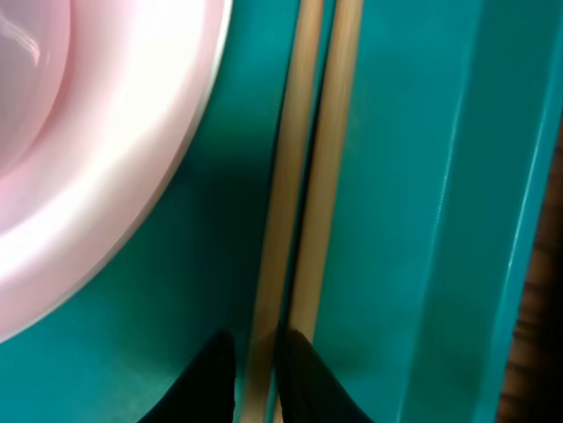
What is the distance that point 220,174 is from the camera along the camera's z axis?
0.099 metres

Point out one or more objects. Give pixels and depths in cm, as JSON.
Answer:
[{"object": "chopsticks", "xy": [325, 178], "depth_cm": 9.6}]

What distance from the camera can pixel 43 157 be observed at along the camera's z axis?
8.5cm

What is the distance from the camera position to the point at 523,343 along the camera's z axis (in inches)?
4.40

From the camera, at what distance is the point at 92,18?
83mm

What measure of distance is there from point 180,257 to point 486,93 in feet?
0.290

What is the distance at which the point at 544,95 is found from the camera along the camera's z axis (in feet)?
0.298

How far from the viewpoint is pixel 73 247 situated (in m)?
0.085

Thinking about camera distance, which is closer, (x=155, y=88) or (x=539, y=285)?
(x=155, y=88)

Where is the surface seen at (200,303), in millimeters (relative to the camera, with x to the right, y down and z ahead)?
(-22, 24, 101)

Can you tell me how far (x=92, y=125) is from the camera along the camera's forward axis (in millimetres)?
87

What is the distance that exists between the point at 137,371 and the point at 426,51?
0.372 ft

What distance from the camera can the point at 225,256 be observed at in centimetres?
10.1

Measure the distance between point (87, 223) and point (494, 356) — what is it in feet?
0.332

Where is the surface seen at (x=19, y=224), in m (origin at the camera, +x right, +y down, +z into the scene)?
(-0.060, 0.003, 0.085)

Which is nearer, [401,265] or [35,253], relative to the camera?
[35,253]

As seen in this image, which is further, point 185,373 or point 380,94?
point 380,94

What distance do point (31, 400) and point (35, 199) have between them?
58 mm
